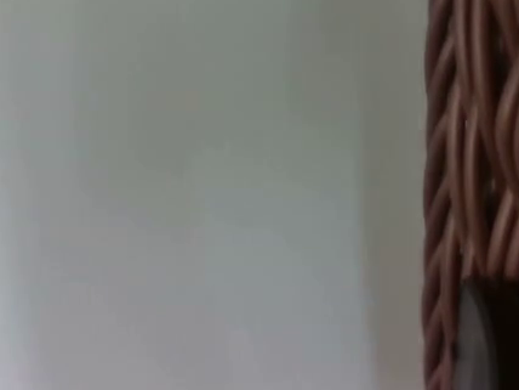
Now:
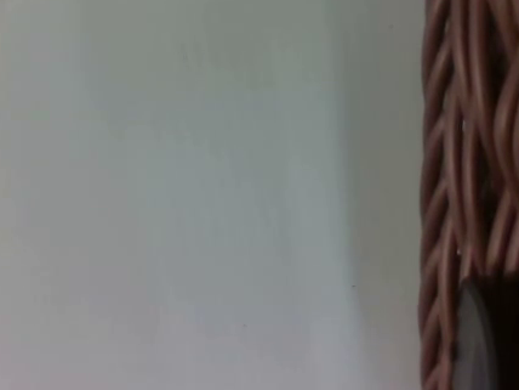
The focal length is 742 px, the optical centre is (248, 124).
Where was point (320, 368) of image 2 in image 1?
out of view
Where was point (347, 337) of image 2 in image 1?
out of view
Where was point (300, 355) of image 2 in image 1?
out of view
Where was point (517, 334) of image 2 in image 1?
on the gripper
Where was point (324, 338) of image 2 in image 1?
out of view
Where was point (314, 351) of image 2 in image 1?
out of view
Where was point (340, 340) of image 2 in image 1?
out of view
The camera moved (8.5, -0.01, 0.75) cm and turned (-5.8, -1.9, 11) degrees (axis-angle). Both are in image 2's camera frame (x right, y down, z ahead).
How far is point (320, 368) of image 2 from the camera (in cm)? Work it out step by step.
In image 1: out of view, so can't triangulate
Depth ≈ 24.3 cm
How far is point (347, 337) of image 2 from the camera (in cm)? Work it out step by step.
In image 1: out of view, so can't triangulate
Depth ≈ 24.5 cm
